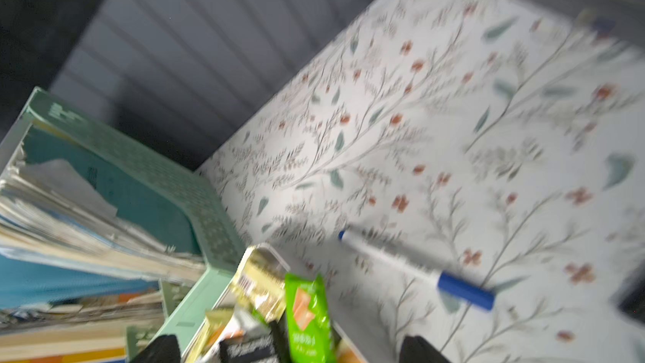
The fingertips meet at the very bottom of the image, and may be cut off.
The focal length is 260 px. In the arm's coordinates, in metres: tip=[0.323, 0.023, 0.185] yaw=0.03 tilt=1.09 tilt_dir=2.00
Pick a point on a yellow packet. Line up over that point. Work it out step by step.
Yellow packet: at (258, 284)
Going straight down, the gripper lands at: (415, 351)
Offset right in the image ≈ -0.130 m
Offset up in the image ≈ 0.056 m
Image right, in the arm's axes = (cos(yaw), sin(yaw)) = (cos(0.03), sin(0.03)) = (1.000, 0.030)
Image up, in the arm's axes = (-sin(yaw), cos(yaw)) = (-0.030, 1.000)
Move = offset right × image right + offset up × image up = -0.130 × (1.000, 0.030) + 0.056 × (-0.030, 1.000) = (-0.132, 0.052) m
Target = tip + move = (0.323, 0.023) + (-0.132, 0.052) = (0.191, 0.075) m
Length of the move = √((-0.132)² + 0.052²) = 0.142 m
Lined up already (within 0.02 m)? 0.142 ≥ 0.02, so no
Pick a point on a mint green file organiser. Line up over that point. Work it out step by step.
Mint green file organiser: at (54, 116)
Going straight down, the gripper lands at: (415, 351)
Offset right in the image ≈ -0.297 m
Offset up in the image ≈ 0.223 m
Image right, in the arm's axes = (cos(yaw), sin(yaw)) = (cos(0.03), sin(0.03)) = (1.000, 0.030)
Image up, in the arm's axes = (-sin(yaw), cos(yaw)) = (-0.030, 1.000)
Move = offset right × image right + offset up × image up = -0.297 × (1.000, 0.030) + 0.223 × (-0.030, 1.000) = (-0.304, 0.214) m
Target = tip + move = (0.323, 0.023) + (-0.304, 0.214) = (0.019, 0.237) m
Length of the move = √((-0.304)² + 0.214²) = 0.372 m
Lined up already (within 0.02 m)? 0.372 ≥ 0.02, so no
